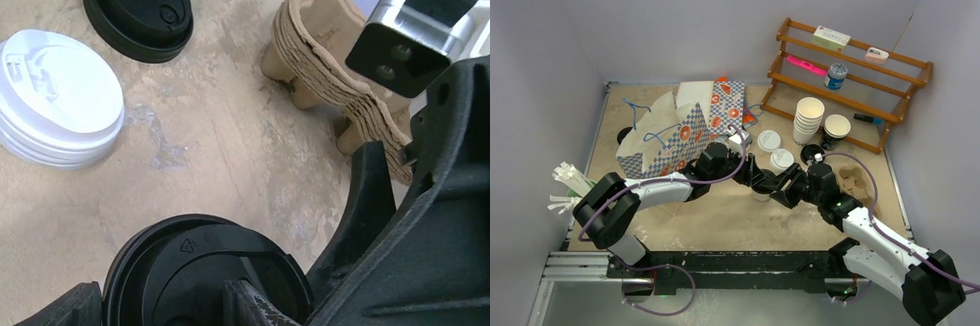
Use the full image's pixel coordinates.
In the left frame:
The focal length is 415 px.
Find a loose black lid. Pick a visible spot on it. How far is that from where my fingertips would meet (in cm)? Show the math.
Where the fingertips would meet: at (163, 292), depth: about 14.8 cm
Loose black lid: at (139, 18), depth: about 30.0 cm
Forward = object depth - fingertip depth = 30.0 - 14.8 = 15.2 cm
Right of the fingertips: about -2.6 cm
Down from the fingertips: about -17.3 cm
Total distance = sqrt(forward^2 + right^2 + down^2) = sqrt(15.2^2 + (-2.6)^2 + (-17.3)^2) = 23.2 cm
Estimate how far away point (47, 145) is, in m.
0.24
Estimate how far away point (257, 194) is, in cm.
34.5
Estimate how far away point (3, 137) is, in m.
0.25
